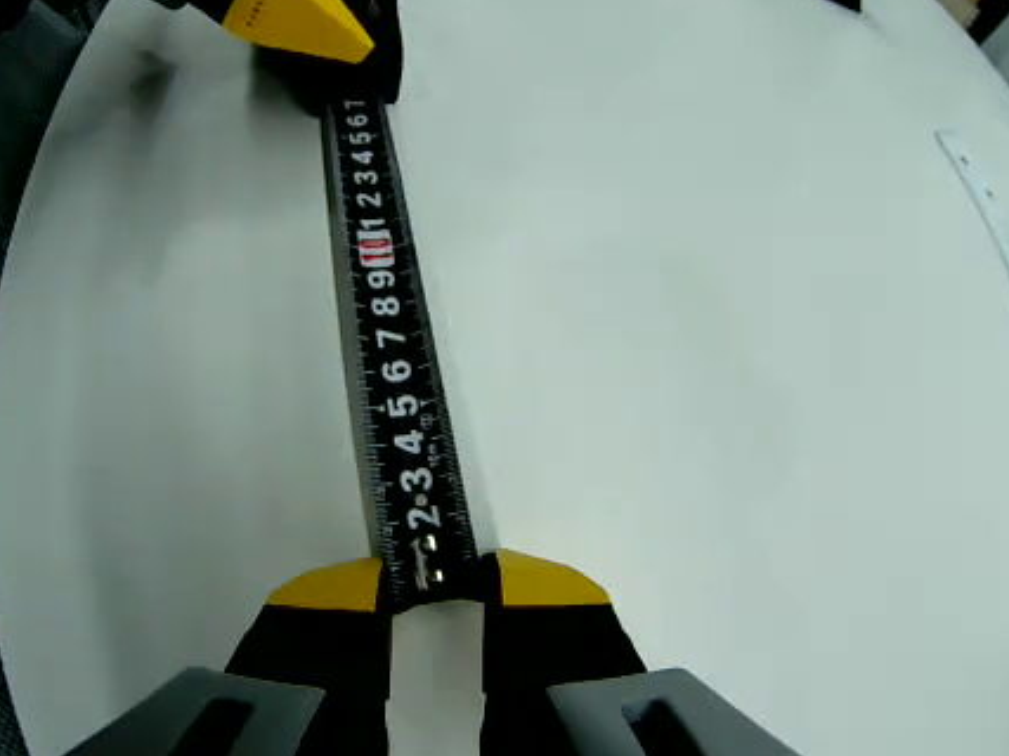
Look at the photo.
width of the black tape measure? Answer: Around 24 mm
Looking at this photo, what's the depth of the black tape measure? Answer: Around 119 mm
